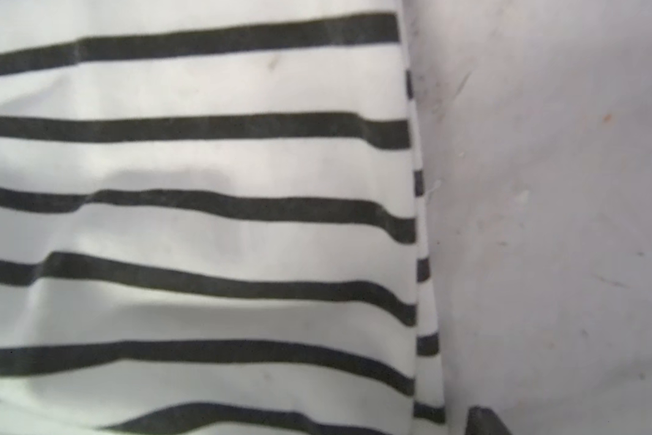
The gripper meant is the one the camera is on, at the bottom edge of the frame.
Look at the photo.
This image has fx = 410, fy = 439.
Is the separation between the striped cloth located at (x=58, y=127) and the tool tip below 4 centimeters?
1) No 2) Yes
1
